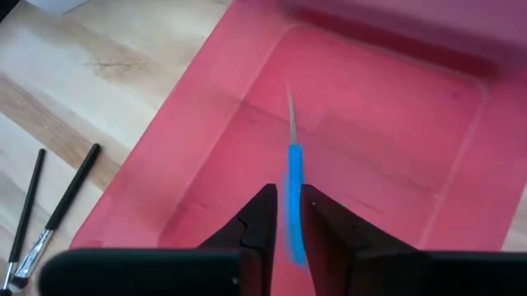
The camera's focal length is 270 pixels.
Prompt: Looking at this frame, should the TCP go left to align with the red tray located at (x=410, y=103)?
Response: no

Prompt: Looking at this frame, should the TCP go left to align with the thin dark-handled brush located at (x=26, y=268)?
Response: yes

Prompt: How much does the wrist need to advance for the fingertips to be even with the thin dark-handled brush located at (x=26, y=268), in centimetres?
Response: 8.2 centimetres

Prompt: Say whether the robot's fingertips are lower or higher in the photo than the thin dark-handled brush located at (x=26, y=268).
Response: higher

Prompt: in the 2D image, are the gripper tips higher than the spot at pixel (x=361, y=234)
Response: yes

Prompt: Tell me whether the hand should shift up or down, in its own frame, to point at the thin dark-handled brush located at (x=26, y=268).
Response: down

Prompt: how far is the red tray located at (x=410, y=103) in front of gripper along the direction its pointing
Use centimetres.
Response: 10.7 centimetres

